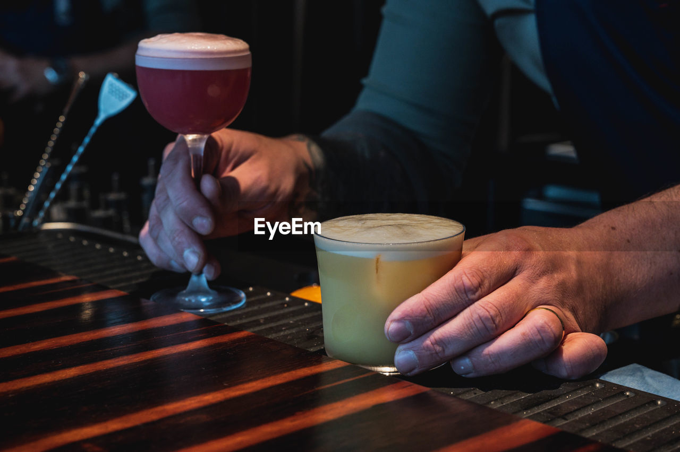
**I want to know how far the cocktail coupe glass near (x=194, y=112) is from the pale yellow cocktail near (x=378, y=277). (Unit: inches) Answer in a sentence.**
The actual distance between the cocktail coupe glass near (x=194, y=112) and the pale yellow cocktail near (x=378, y=277) is close to 9.0 inches.

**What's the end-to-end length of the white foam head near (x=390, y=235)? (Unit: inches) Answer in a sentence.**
A ruler laid along the white foam head near (x=390, y=235) would read about 3.1 inches.

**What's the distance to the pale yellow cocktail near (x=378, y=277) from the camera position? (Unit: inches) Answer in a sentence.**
The distance from the camera to the pale yellow cocktail near (x=378, y=277) is 22.8 inches.

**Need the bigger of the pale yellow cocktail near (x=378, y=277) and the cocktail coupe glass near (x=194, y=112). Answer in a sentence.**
Between the pale yellow cocktail near (x=378, y=277) and the cocktail coupe glass near (x=194, y=112), the one that would be longer end to end is the cocktail coupe glass.

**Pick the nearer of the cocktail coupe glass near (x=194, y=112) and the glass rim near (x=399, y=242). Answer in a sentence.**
Comparing how far the cocktail coupe glass near (x=194, y=112) and the glass rim near (x=399, y=242) are from the camera, the nearer is the glass rim.

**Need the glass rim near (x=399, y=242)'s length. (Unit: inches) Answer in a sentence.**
The real-world length of the glass rim near (x=399, y=242) comes to approximately 3.1 inches.

